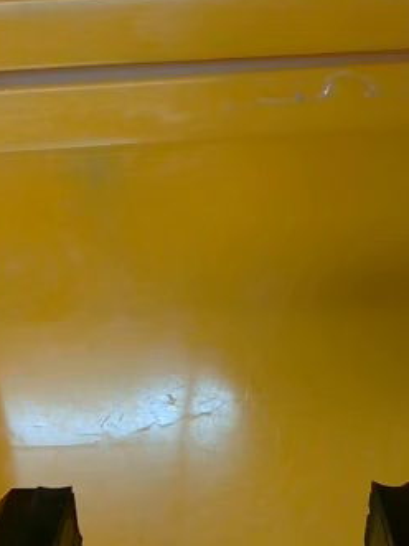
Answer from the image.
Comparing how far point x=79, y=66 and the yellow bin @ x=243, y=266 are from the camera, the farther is the yellow bin @ x=243, y=266.
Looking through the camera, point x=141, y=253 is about 0.23 m away.
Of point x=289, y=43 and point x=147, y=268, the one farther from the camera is point x=147, y=268.
